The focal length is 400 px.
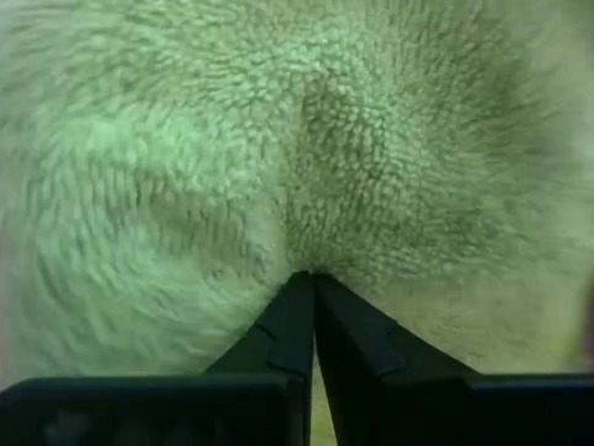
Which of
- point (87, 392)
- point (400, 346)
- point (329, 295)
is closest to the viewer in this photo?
point (87, 392)

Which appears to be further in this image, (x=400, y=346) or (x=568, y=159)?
(x=568, y=159)

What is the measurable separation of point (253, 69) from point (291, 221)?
3.8cm

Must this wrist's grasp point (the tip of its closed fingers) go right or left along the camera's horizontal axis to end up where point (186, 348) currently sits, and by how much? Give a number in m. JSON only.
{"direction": "left", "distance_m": 0.034}

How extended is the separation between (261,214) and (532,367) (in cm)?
8.9

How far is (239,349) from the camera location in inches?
2.56

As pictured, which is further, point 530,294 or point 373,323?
point 530,294

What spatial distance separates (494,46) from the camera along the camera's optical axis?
101 mm

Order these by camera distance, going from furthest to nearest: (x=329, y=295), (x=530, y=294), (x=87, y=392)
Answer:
(x=530, y=294) > (x=329, y=295) > (x=87, y=392)

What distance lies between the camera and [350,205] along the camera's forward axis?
103mm

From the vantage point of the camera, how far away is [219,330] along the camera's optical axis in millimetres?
98

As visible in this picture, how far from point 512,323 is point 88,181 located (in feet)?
0.382

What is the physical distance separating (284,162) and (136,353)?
0.058 metres

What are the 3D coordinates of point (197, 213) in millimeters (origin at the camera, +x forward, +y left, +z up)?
(95, 24, 2)

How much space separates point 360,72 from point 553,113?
0.173ft

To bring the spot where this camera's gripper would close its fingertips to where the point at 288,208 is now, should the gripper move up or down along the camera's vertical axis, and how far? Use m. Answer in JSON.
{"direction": "up", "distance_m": 0.022}

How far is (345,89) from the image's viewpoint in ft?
0.312

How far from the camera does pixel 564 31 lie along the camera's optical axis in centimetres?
10.3

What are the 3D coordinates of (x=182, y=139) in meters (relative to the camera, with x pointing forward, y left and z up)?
(0.093, 0.027, 0.020)

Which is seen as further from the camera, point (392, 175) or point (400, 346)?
point (392, 175)

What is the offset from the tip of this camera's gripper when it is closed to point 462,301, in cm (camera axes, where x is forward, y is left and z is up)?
(0.2, -3.8, -0.3)

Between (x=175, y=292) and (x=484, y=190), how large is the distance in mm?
84

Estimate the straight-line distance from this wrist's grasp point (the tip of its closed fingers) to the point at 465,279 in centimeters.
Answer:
3.9

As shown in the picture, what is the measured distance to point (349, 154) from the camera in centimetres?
9.9

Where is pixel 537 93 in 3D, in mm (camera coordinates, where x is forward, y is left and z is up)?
(104, -62, 33)

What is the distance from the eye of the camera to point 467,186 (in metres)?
0.106

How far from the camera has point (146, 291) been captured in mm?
95
